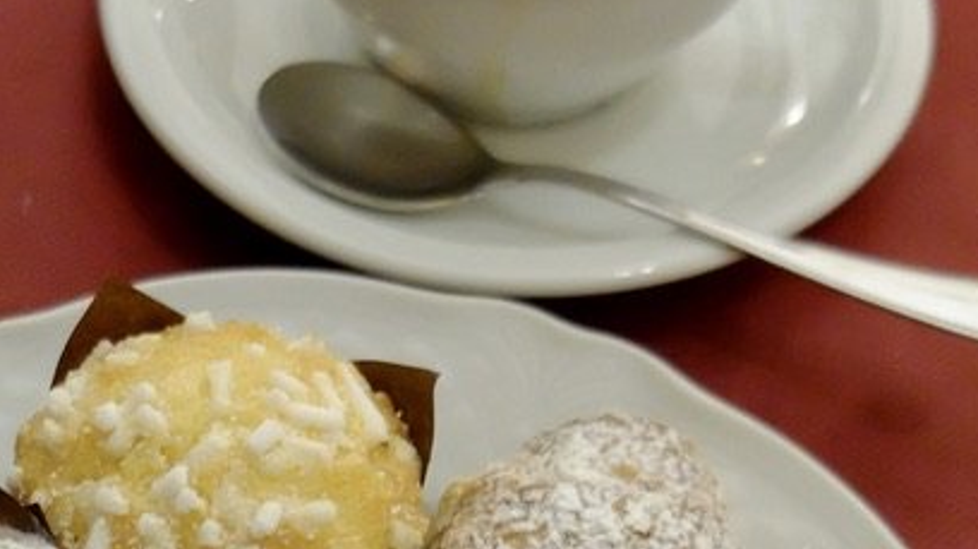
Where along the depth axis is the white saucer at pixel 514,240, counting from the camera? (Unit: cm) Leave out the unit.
48
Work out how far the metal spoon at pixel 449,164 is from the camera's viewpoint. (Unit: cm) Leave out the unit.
48
